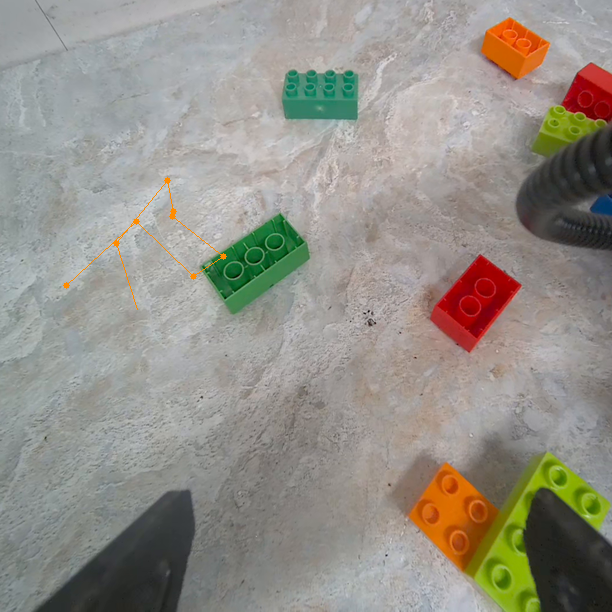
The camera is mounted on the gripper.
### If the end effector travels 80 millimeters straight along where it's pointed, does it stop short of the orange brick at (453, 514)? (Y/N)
N

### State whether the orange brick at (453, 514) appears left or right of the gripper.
right

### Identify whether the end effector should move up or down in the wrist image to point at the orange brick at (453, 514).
down

